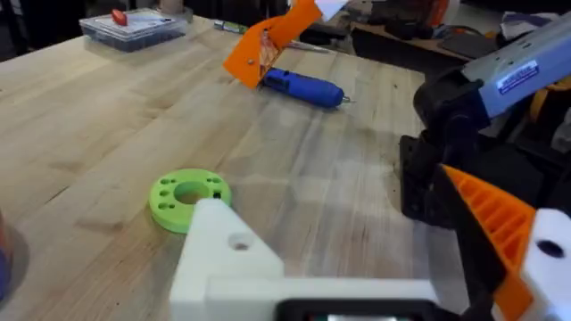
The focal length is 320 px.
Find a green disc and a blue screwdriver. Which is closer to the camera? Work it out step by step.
Green disc: pixel (187, 185), depth ≈ 38.0 cm
Blue screwdriver: pixel (310, 89), depth ≈ 60.4 cm
Compare the depths: 38.0 < 60.4
Closer: green disc
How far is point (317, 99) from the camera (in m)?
0.609
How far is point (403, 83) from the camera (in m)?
0.799
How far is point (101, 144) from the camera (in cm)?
43.4
